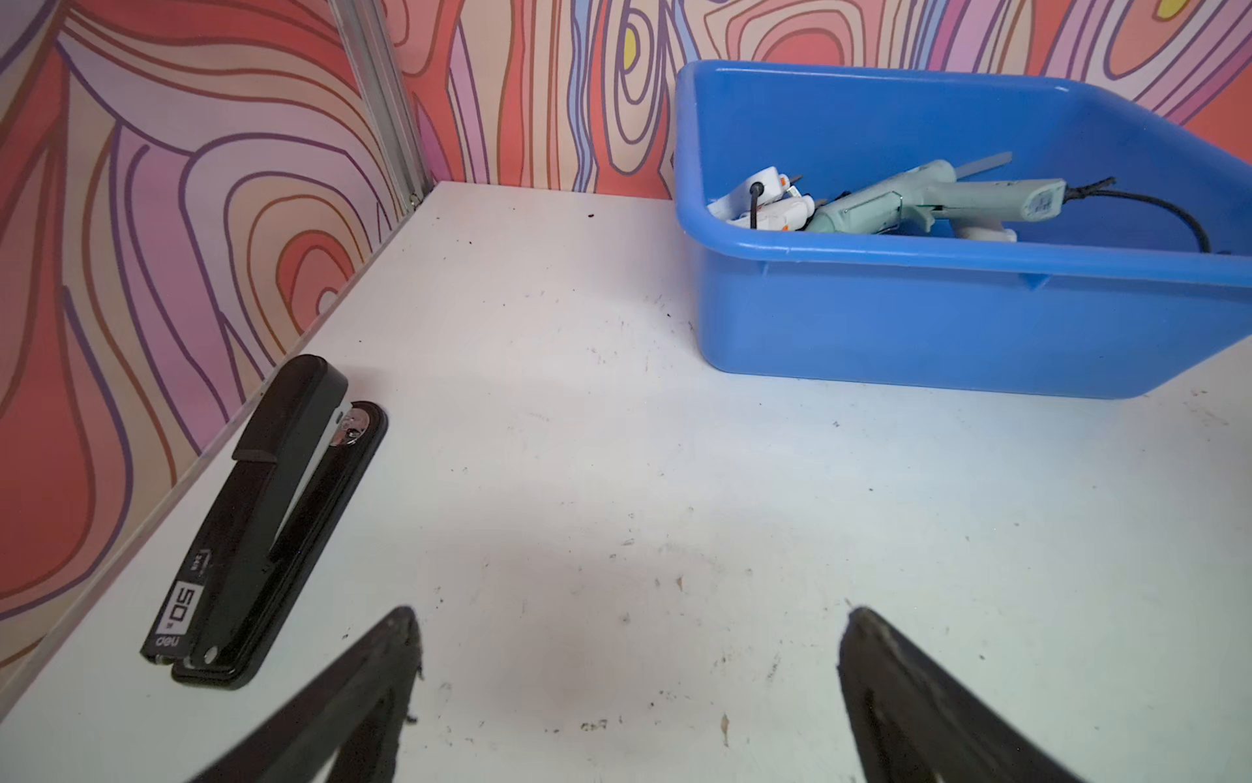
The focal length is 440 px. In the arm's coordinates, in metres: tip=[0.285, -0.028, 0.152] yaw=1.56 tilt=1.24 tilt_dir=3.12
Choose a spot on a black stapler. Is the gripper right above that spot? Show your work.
Black stapler: pixel (306, 447)
Spot straight below the gripper: (617, 738)
Error right in the image ≈ -0.172 m
Error up in the image ≈ 0.114 m
Image right, in the arm's axes = (cos(yaw), sin(yaw)) = (cos(1.56), sin(1.56)) = (0.011, 1.000)
Image up, in the arm's axes = (-sin(yaw), cos(yaw)) = (-1.000, 0.011)
Move = error right × image right + error up × image up = -0.172 × (0.011, 1.000) + 0.114 × (-1.000, 0.011) = (-0.116, -0.171) m
Goal = tip + move = (0.285, -0.028) + (-0.116, -0.171) = (0.169, -0.199) m
Distance to move = √((-0.116)² + (-0.171)²) = 0.207 m
Lined up (within 0.02 m)? 0.207 ≥ 0.02, so no
